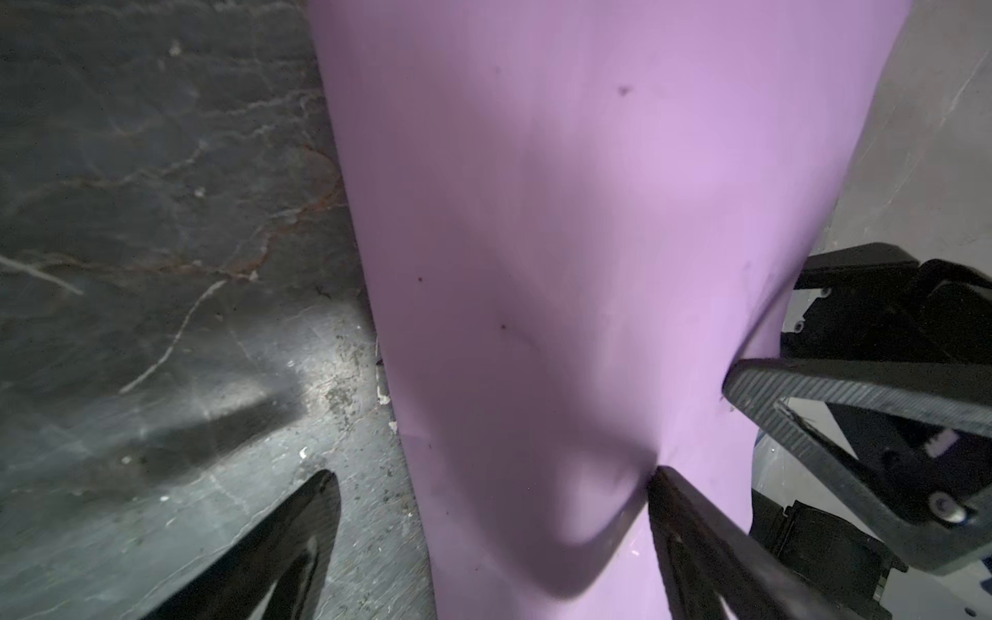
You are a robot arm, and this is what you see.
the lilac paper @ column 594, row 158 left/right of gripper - Right.
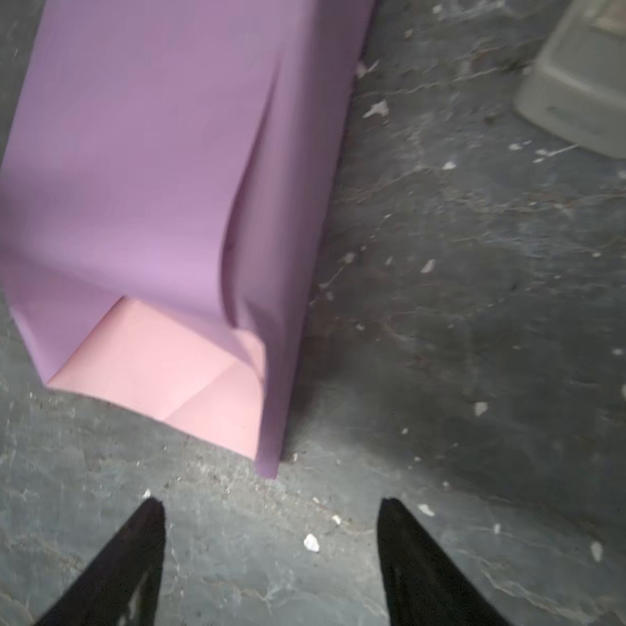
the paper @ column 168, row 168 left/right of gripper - Left.
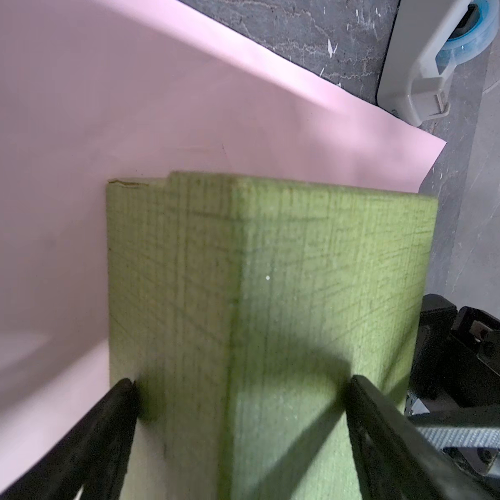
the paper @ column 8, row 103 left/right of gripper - Left.
